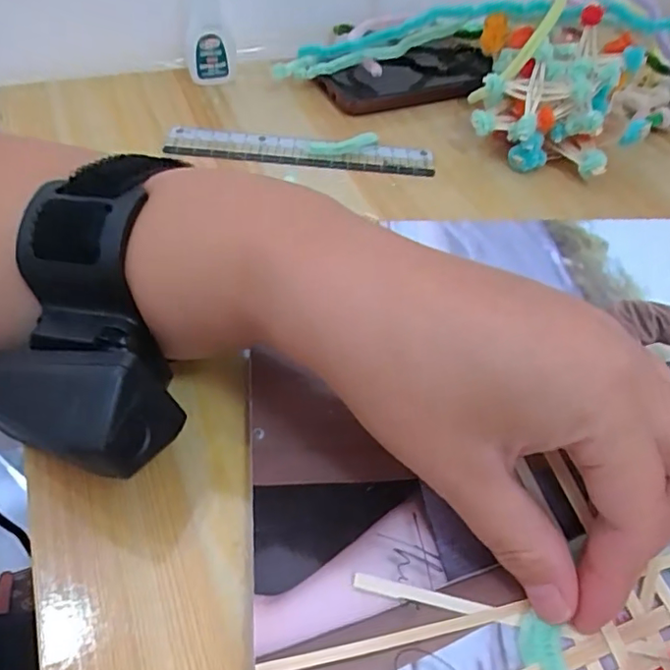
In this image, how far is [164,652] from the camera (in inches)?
6.42

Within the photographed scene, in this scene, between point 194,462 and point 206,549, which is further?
point 194,462

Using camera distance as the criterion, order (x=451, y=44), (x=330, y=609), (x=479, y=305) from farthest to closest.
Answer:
(x=451, y=44)
(x=330, y=609)
(x=479, y=305)

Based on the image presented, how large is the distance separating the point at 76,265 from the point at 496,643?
0.169 meters

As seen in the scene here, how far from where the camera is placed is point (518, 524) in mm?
156

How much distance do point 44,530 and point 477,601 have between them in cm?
14.1

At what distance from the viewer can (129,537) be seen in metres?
0.185

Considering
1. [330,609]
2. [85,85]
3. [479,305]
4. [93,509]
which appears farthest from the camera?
[85,85]

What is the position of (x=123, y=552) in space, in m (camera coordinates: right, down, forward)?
(-0.068, 0.071, 0.181)

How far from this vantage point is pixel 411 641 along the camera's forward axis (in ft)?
0.525

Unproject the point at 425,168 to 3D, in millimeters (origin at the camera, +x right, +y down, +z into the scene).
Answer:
(55, -100, 338)

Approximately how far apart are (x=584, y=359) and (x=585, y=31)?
0.281m

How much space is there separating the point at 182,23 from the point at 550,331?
33.0 centimetres

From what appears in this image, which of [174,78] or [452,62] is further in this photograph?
[452,62]

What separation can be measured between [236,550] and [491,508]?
0.276ft

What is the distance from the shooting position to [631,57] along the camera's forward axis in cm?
32.6

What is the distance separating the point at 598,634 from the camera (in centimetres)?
16.4

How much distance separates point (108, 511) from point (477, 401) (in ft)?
0.428

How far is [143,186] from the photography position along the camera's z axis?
17.9 cm

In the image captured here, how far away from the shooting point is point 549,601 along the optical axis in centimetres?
16.1

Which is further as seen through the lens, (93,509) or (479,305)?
(93,509)

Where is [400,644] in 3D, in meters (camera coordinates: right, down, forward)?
(0.019, 0.090, 0.159)

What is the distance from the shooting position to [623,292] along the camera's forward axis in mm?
265
